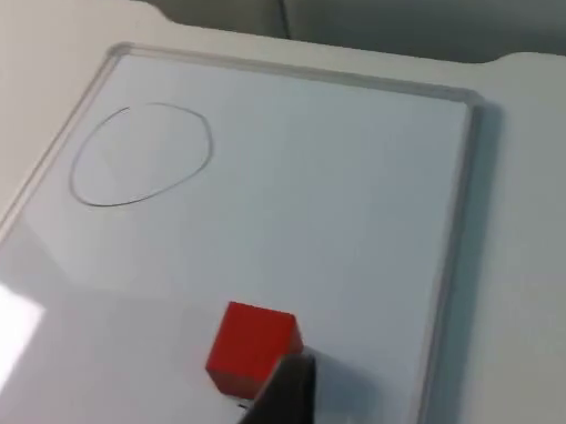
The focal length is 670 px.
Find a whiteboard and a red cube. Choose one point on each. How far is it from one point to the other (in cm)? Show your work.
Whiteboard: pixel (203, 185), depth ≈ 60.2 cm
Red cube: pixel (255, 335), depth ≈ 45.4 cm
Gap across the image ≈ 12.7 cm
Depth gap = 60.2 − 45.4 = 14.8 cm
Distance = √(gap across the image² + depth gap²) = √(12.7² + 14.8²) = 19.5 cm
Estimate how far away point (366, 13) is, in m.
0.752
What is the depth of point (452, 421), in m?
0.468
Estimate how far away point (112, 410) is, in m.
0.488
